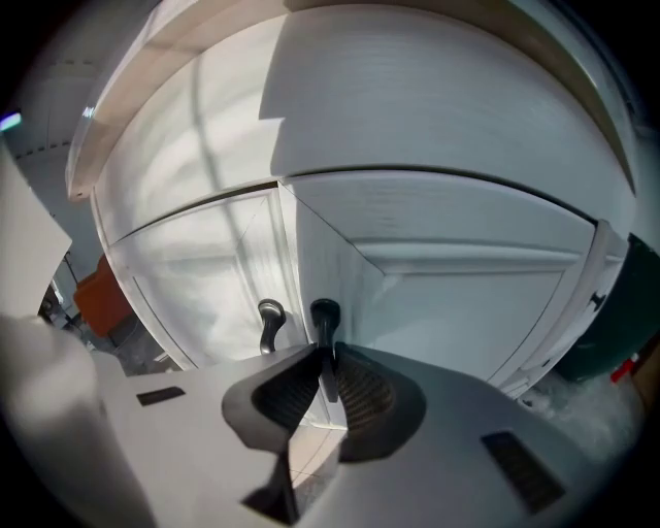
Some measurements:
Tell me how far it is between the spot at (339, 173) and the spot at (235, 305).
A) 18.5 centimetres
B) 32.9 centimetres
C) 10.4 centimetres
C
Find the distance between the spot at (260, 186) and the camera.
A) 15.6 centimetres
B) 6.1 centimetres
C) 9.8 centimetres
B
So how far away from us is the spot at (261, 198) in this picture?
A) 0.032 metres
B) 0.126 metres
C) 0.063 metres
C
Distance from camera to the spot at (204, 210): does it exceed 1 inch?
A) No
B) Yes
B
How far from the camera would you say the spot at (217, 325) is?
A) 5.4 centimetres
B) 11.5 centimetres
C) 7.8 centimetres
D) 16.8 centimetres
B
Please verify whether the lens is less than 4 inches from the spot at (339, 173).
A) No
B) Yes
B
